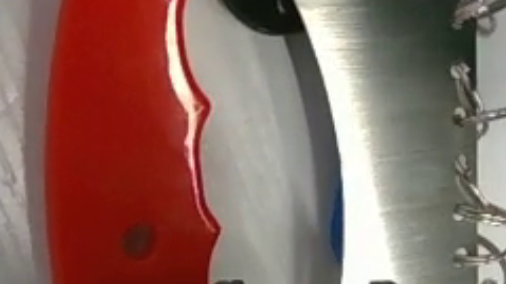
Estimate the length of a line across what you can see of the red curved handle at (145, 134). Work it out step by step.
True size ~ 2.5 cm
Opposite edges: (47, 136), (199, 134)
Apparent size = sqrt((199 - 47)**2 + (136 - 134)**2) = 152 px
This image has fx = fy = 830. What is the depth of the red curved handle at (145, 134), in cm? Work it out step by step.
Depth = focal length * true size / apparent size = 830 * 2.5 / 152 = 13.7 cm
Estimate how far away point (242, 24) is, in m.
0.16
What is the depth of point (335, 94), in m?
0.16
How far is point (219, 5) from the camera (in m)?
0.15
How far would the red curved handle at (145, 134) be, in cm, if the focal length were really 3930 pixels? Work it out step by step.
Depth = focal length * true size / apparent size = 3930 * 2.5 / 152 = 64.6 cm
